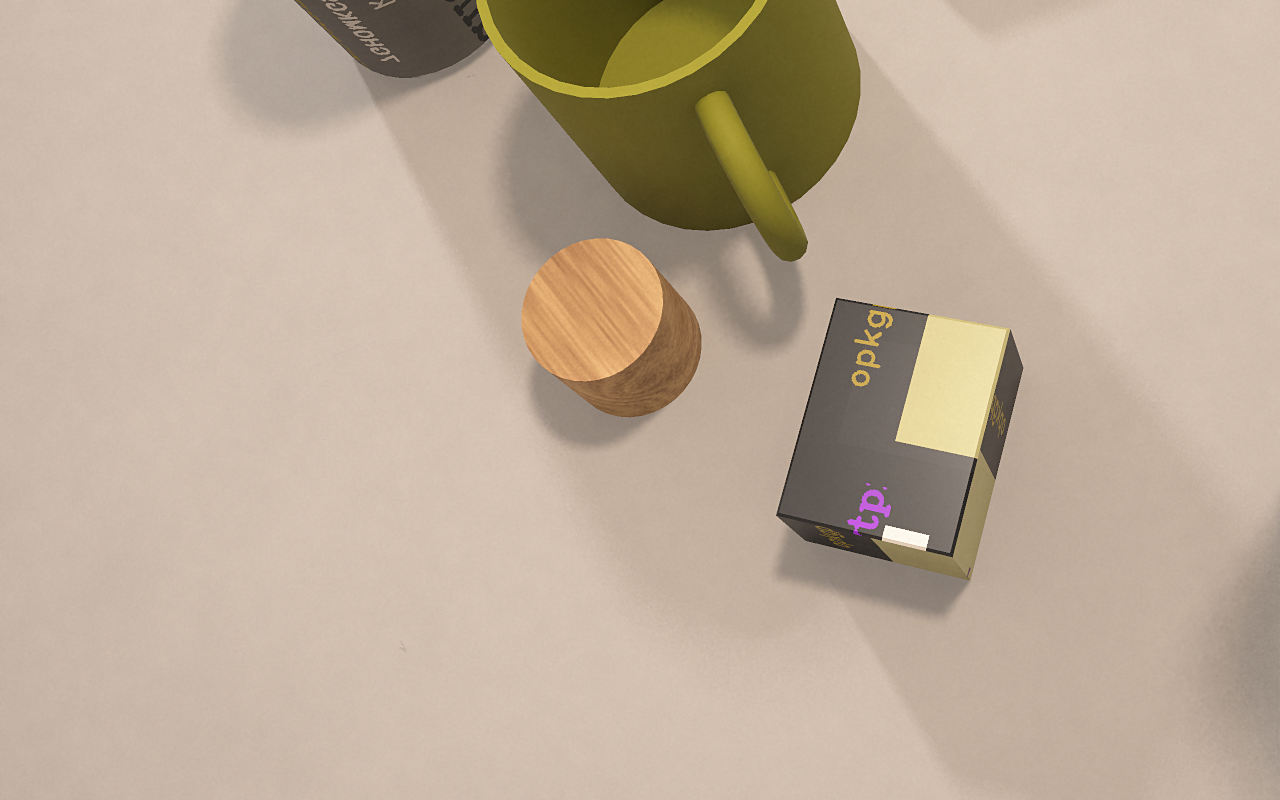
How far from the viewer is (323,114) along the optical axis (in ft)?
1.80

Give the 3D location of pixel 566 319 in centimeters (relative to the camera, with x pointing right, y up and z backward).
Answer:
(-2.1, 2.3, -45.0)

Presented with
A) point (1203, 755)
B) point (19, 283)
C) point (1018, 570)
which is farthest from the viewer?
point (19, 283)

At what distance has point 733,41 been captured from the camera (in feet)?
1.30

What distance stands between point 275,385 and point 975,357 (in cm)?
23.9

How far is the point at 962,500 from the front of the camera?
0.40m

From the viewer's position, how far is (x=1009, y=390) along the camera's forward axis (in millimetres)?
427

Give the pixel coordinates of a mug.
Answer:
(672, 115)

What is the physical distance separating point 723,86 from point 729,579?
14.2cm

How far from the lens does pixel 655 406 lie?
471 millimetres

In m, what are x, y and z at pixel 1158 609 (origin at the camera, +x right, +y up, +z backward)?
(0.137, -0.056, -0.412)

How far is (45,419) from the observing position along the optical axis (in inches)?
21.65

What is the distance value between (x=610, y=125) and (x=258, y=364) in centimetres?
17.3

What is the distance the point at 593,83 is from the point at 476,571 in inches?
6.36

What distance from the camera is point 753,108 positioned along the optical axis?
42.4 centimetres

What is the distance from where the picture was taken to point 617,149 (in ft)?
1.43

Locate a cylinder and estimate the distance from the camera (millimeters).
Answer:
[611, 328], 444 millimeters

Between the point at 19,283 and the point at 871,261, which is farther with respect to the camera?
the point at 19,283

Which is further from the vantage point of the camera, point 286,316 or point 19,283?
point 19,283
